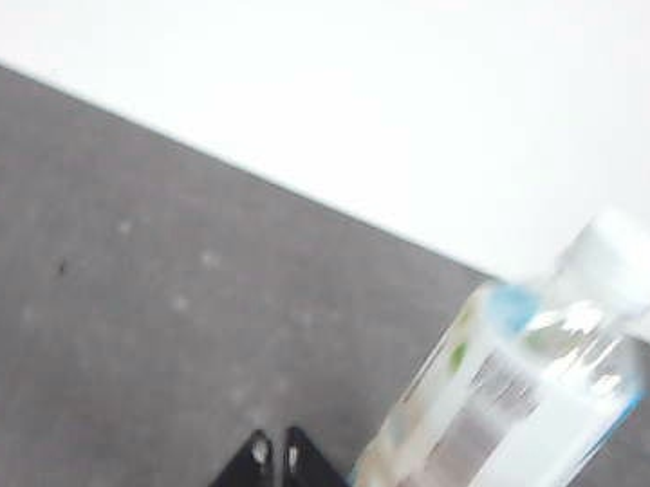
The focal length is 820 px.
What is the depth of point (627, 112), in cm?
73.1
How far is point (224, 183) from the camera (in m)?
0.71
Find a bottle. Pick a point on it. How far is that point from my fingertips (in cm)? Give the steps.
Where the fingertips would meet: at (284, 453), depth ≈ 12.3 cm
Bottle: at (531, 377), depth ≈ 25.2 cm
Forward = object depth − fingertip depth = 25.2 − 12.3 = 12.9 cm
Right of the fingertips ≈ 7.7 cm
Down from the fingertips ≈ 0.8 cm
Distance = √(forward² + right² + down²) = √(12.9² + 7.7² + 0.8²) = 15.0 cm
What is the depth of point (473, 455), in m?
0.27
